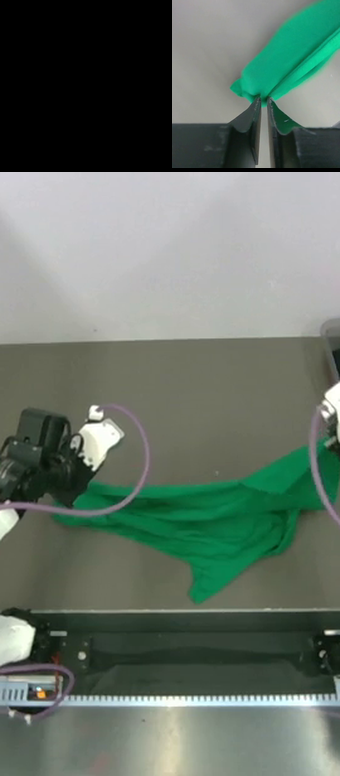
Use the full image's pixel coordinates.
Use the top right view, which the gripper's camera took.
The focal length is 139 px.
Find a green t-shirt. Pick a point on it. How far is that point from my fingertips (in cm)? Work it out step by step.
Where the fingertips would meet: pixel (263, 100), depth ≈ 14.9 cm
Green t-shirt: pixel (296, 54), depth ≈ 26.1 cm
Forward = object depth − fingertip depth = 26.1 − 14.9 = 11.2 cm
Right of the fingertips ≈ 6.3 cm
Down from the fingertips ≈ -7.2 cm
Total distance = √(forward² + right² + down²) = √(11.2² + 6.3² + (-7.2)²) = 14.7 cm
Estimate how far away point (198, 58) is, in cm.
32.9
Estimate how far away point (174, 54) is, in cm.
33.8
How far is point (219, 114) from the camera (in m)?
0.36
